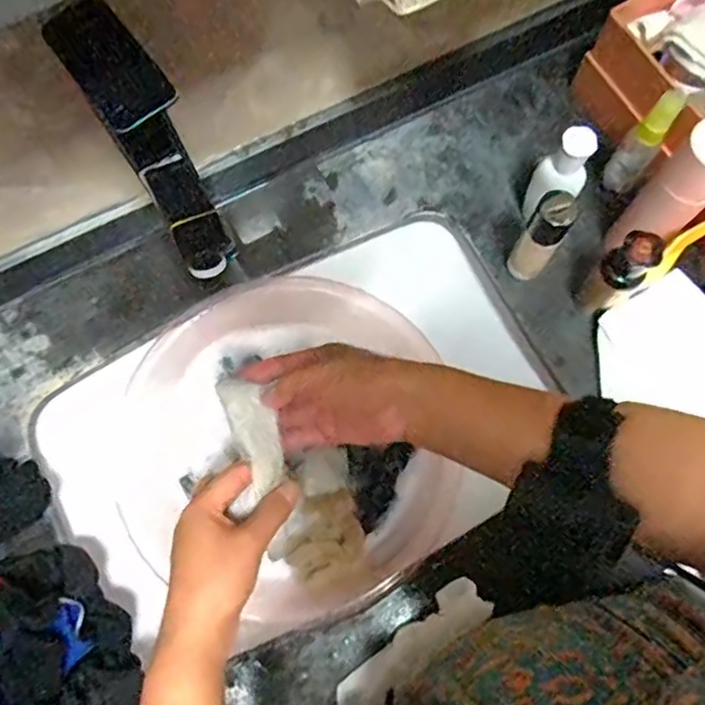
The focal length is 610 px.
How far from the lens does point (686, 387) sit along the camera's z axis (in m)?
0.58

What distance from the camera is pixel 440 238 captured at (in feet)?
2.28

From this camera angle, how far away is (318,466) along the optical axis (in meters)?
0.60

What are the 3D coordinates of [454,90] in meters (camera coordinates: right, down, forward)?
(0.109, -0.279, 0.649)

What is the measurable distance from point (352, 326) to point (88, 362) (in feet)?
0.85

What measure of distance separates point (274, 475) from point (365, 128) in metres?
0.40

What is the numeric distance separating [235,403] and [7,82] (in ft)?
0.91

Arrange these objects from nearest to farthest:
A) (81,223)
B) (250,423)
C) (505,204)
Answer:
1. (250,423)
2. (81,223)
3. (505,204)

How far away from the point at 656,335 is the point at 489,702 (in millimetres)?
387

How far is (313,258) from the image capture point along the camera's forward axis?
2.052 ft

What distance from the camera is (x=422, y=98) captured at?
0.65 metres

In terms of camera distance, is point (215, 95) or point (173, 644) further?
point (215, 95)

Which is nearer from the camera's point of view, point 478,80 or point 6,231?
point 6,231

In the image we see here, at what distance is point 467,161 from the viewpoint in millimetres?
635

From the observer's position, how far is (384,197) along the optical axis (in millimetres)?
626

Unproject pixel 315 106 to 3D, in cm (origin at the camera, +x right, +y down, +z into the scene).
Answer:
(-3.6, -23.6, 58.5)

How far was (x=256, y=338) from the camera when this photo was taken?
0.63 meters

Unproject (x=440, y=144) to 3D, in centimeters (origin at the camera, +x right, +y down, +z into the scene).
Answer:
(9.3, -22.0, 64.5)

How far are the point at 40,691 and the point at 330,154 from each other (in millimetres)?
543

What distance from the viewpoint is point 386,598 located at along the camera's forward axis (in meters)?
0.53

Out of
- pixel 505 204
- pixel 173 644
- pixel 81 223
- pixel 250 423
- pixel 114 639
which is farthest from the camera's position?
pixel 505 204

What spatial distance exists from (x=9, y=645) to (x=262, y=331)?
13.36 inches

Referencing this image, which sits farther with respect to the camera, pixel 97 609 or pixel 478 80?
pixel 478 80
